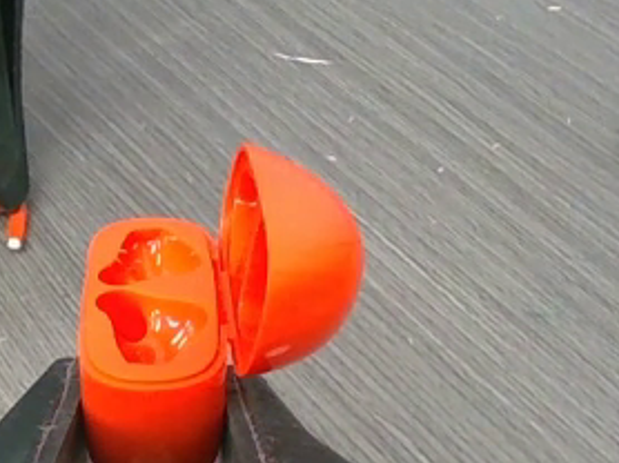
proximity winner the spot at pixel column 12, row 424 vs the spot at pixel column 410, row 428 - The spot at pixel column 12, row 424
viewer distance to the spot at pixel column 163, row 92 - 14.5 inches
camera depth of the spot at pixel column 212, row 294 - 5.0 inches
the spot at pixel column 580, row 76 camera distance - 15.7 inches
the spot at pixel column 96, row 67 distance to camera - 14.8 inches
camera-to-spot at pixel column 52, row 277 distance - 11.9 inches
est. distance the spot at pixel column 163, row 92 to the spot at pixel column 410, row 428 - 7.0 inches
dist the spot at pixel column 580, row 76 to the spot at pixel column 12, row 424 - 13.4 inches
